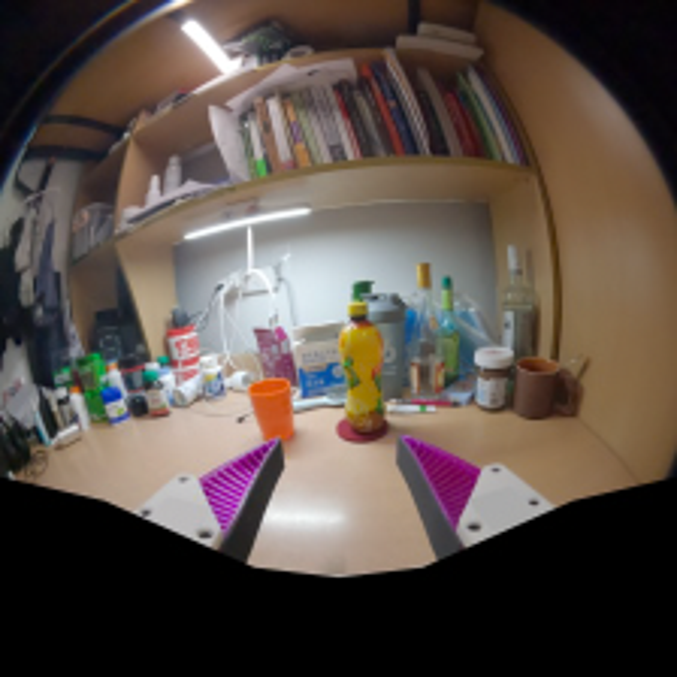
Give the pixel coordinates of the counter.
Answer:
(340, 500)
What's the range from the camera to the yellow bottle at (364, 370)?
Answer:
About 39.2 centimetres.
The spot at (518, 430) and the brown mug at (542, 388): distance?
Answer:
Best guess: 8.5 centimetres.
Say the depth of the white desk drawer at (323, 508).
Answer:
I can't tell, because I don't see any white desk drawer.
Depth estimate for the spot at (146, 406), please.
Answer:
It's about 52.1 centimetres away.
